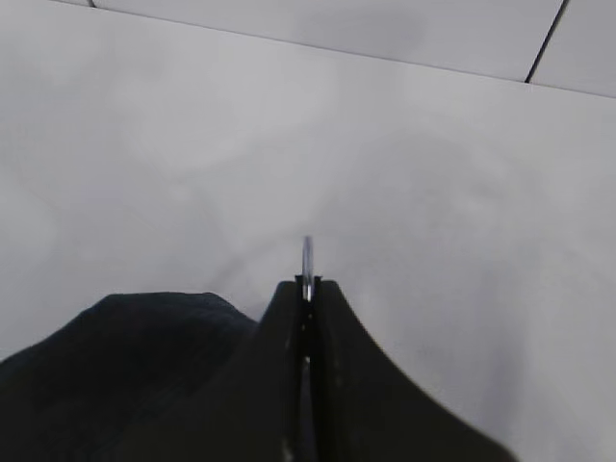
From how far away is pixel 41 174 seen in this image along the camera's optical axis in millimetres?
365

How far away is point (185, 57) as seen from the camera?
0.405 meters

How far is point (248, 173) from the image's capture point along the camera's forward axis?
351mm

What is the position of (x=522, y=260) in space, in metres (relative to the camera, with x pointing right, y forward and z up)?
(0.138, 0.309, -0.030)

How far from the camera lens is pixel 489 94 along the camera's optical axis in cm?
36.6

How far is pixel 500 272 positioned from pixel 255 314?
0.160 metres

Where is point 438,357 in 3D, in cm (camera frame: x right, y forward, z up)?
(7.8, 28.7, -8.7)

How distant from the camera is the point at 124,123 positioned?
380mm

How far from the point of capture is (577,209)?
322mm

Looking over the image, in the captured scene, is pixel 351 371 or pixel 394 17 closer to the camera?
pixel 351 371

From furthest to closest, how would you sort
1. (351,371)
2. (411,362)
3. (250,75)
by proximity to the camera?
(250,75) > (411,362) > (351,371)

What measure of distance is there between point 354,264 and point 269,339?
230 mm

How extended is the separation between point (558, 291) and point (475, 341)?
0.063 m

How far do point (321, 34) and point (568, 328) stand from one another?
278mm

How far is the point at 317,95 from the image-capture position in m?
0.377

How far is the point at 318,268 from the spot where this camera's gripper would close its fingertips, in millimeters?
195

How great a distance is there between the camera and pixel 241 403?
6.9cm

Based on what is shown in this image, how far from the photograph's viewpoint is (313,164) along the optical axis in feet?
1.150

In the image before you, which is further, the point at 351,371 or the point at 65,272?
the point at 65,272

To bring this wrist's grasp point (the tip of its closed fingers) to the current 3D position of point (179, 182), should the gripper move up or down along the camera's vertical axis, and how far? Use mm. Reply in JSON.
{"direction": "up", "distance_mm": 49}

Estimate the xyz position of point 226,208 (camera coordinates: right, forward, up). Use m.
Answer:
(-0.060, 0.340, 0.004)

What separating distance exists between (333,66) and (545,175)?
7.16 inches

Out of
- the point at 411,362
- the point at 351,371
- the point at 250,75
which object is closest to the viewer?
the point at 351,371

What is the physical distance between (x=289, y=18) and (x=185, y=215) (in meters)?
0.178

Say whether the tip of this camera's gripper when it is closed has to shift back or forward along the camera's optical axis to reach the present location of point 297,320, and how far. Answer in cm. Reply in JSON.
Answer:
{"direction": "back", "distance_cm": 2.6}

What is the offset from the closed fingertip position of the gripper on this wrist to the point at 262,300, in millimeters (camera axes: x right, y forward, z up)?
(-30, 188, -32)

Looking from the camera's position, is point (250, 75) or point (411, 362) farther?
point (250, 75)
